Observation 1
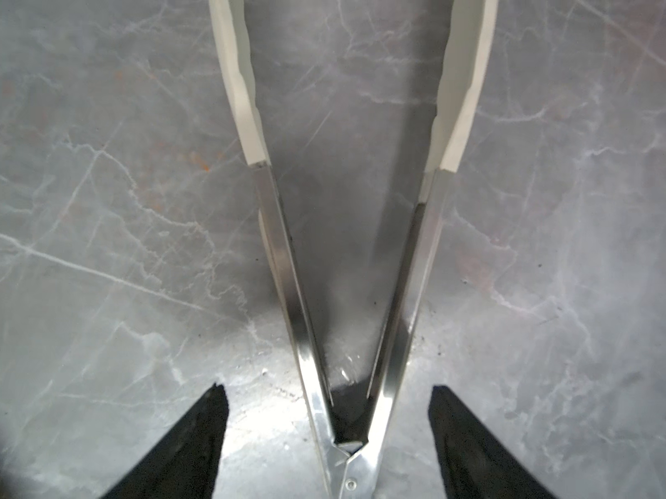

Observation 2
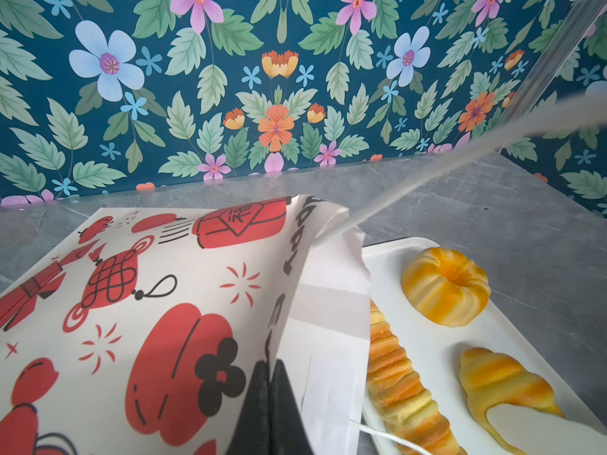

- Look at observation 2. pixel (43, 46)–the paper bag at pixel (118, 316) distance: 37.2 centimetres
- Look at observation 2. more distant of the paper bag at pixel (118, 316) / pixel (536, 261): Pixel (536, 261)
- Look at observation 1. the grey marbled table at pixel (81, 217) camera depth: 11.5 centimetres
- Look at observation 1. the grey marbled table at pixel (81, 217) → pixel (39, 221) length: 1.7 centimetres
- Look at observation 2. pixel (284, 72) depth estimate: 42.6 centimetres
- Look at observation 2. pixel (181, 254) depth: 15.3 centimetres
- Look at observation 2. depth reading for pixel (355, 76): 48.1 centimetres
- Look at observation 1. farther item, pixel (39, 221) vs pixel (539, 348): Pixel (539, 348)
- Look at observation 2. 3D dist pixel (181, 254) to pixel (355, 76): 45.9 centimetres
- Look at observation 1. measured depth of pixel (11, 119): 10.8 centimetres
